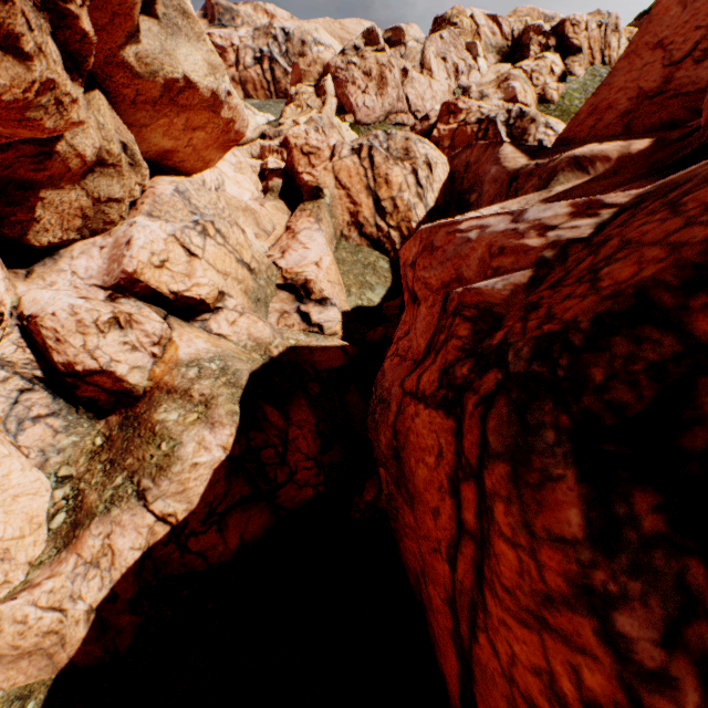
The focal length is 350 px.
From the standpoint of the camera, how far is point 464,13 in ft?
150

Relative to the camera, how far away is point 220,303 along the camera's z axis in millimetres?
14758

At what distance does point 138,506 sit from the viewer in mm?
10602

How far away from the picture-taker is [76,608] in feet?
29.9

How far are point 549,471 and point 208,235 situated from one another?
1492 cm

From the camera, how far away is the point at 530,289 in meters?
6.46

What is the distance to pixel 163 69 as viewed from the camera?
1295 centimetres

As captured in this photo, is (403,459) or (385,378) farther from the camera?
(385,378)

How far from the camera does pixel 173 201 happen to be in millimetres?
14445

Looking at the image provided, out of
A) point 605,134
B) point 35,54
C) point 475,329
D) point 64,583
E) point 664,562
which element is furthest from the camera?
point 605,134

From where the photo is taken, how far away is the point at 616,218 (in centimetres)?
614

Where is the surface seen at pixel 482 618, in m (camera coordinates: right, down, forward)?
(2.05, 4.22, 5.63)

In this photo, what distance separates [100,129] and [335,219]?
14.4 m

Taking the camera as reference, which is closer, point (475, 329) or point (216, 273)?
point (475, 329)

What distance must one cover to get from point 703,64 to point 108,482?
34.0 meters

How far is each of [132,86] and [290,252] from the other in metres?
9.58

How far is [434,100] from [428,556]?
4355cm

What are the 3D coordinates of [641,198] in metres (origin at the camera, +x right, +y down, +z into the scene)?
(4.94, -2.68, 6.09)

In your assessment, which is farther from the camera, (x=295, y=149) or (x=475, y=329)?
(x=295, y=149)

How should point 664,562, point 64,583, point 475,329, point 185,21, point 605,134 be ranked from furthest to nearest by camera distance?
point 605,134, point 185,21, point 64,583, point 475,329, point 664,562

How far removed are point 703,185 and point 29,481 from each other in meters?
16.6

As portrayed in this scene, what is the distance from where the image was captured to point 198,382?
1228 cm

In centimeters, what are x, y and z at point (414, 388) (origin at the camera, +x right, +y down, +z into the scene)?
(142, 82, 834)
